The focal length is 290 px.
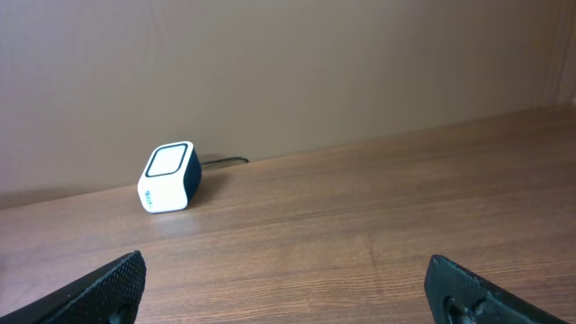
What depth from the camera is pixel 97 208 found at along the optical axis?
1.997ft

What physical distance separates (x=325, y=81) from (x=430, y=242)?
14.02 inches

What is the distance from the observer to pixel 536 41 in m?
0.532

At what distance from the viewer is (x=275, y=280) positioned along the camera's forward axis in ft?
1.092

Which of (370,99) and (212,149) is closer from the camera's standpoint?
(370,99)

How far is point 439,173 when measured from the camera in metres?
0.458

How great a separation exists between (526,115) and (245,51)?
0.566m

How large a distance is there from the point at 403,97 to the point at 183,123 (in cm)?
45.8

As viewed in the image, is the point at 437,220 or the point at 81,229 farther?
the point at 81,229

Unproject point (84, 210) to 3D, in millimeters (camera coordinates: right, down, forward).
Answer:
(-427, 104, 614)

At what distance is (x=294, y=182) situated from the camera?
529 millimetres

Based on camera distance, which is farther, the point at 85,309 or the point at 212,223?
the point at 212,223

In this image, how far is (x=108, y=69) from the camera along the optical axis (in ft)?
1.870

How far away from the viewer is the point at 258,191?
0.529 m

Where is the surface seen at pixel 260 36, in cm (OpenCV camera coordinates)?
(-4.6, -23.0, 53.8)

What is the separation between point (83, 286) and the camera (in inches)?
2.71

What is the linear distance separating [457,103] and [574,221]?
326 millimetres

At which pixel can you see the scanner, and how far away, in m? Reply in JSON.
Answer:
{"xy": [168, 176], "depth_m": 0.512}
